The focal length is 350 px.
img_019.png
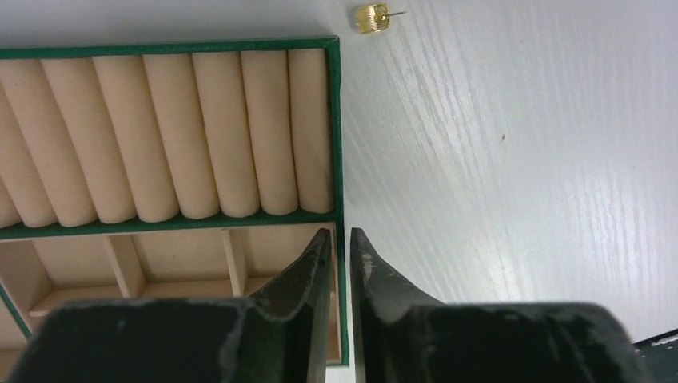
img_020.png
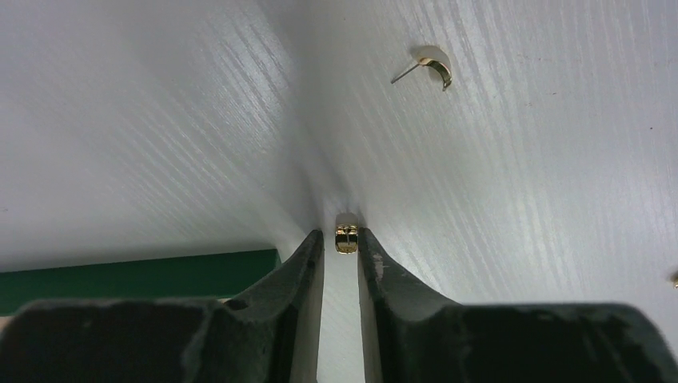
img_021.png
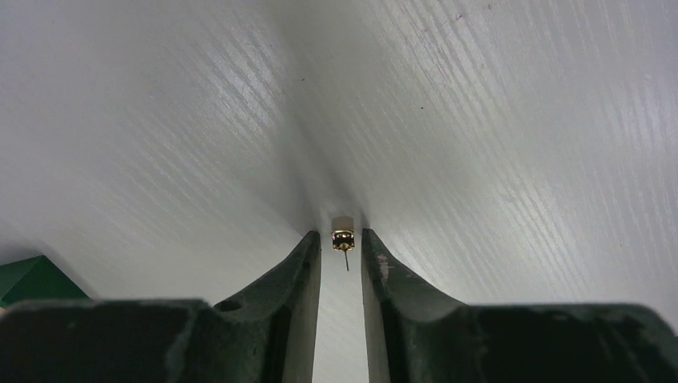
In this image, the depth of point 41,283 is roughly six inches.
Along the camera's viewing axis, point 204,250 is six inches out.
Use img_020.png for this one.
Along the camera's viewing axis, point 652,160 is five inches out.
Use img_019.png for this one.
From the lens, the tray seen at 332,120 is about five inches away.
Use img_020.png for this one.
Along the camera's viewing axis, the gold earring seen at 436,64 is four inches out.
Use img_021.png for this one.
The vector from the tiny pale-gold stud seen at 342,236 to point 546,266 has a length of four inches.
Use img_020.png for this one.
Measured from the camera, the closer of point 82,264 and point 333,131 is point 333,131.
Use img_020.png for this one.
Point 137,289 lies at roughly six inches from the camera.
